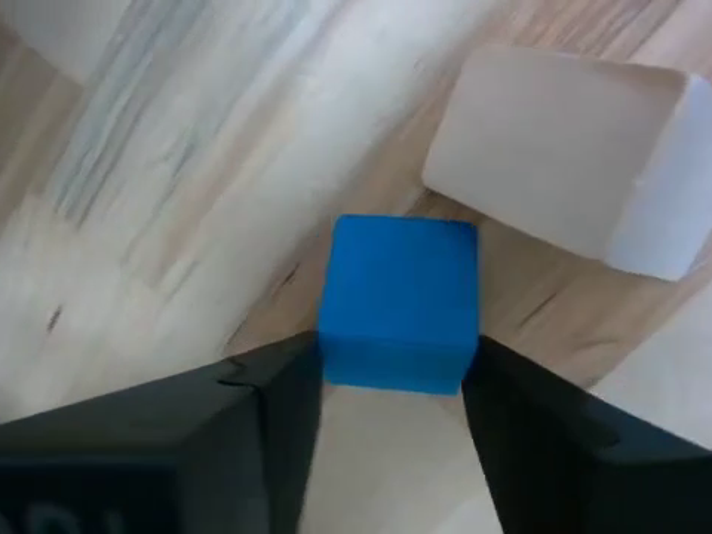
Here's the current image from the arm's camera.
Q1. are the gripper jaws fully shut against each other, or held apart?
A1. held apart

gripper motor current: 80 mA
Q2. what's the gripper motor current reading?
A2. 80 mA

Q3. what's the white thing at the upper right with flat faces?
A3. a white block

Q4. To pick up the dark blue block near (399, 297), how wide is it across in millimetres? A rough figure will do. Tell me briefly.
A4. About 31 mm across.

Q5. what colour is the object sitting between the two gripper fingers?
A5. blue

